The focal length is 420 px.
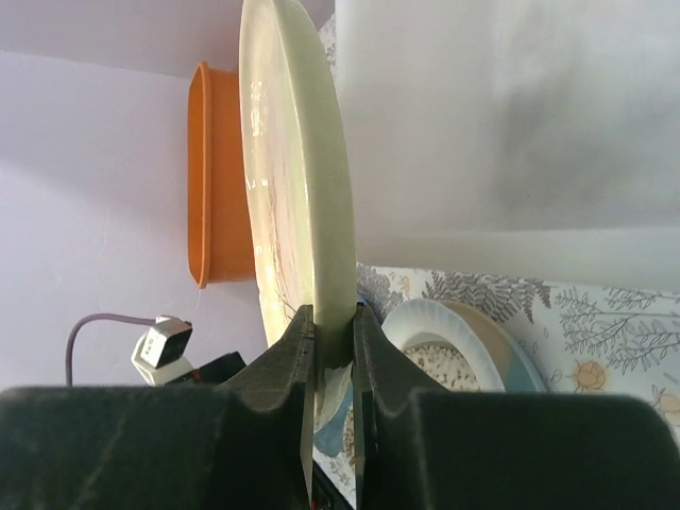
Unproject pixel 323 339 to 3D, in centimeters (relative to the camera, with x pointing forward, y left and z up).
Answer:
(12.4, 0.5, -2.4)

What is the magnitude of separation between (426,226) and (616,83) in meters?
0.201

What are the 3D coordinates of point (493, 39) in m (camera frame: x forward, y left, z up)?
(0.325, -0.120, 0.173)

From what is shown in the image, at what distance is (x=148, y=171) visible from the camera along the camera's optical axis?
0.877 meters

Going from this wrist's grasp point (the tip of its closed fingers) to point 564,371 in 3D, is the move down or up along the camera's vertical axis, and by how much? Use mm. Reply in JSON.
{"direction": "down", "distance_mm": 56}

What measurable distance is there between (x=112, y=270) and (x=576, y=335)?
0.859 meters

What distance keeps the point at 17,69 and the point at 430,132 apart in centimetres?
82.3

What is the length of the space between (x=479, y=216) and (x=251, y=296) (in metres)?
0.714

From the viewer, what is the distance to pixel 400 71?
0.450 meters

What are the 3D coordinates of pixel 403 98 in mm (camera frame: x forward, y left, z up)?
(445, -67, 173)

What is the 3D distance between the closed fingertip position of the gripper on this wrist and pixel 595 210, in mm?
199

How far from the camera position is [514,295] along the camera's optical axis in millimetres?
316

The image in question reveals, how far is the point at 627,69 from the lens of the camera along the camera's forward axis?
0.237m

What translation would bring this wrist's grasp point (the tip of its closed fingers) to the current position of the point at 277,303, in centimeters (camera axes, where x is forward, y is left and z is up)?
(10.5, 3.7, -0.7)

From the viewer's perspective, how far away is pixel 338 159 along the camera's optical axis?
0.115m

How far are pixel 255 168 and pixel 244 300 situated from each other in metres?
0.720

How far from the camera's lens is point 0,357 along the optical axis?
784 mm

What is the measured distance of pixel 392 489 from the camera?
5.7 cm

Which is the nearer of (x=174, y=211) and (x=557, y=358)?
(x=557, y=358)

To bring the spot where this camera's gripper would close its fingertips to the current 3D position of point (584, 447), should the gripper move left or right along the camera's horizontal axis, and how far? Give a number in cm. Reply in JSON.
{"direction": "right", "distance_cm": 2.0}

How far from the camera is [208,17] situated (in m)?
0.656

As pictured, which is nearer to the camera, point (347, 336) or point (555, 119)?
point (347, 336)

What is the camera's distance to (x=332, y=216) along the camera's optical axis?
117 millimetres

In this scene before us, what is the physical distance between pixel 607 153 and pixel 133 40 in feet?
2.596

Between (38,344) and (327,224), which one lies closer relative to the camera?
(327,224)

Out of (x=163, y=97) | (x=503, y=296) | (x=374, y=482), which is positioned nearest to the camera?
(x=374, y=482)

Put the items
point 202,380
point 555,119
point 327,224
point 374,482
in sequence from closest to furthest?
point 374,482 → point 327,224 → point 555,119 → point 202,380
